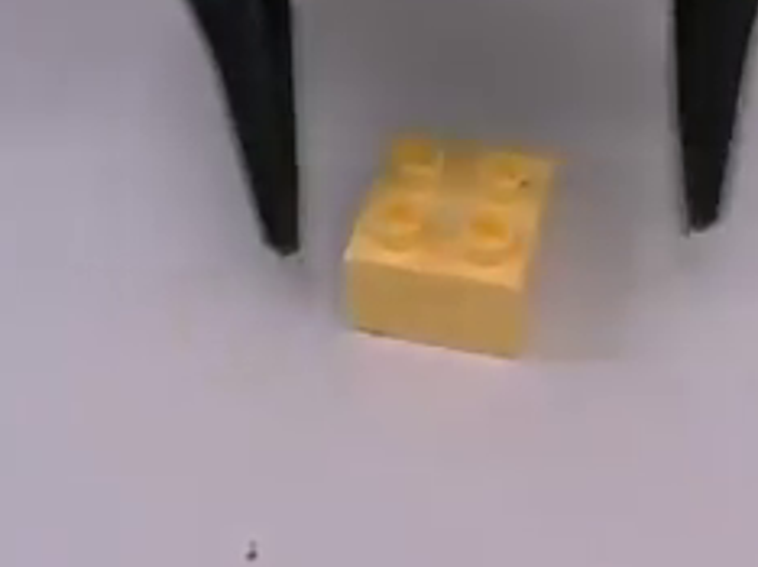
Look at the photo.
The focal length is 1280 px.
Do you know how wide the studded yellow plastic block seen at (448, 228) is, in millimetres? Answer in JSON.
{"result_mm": 33}
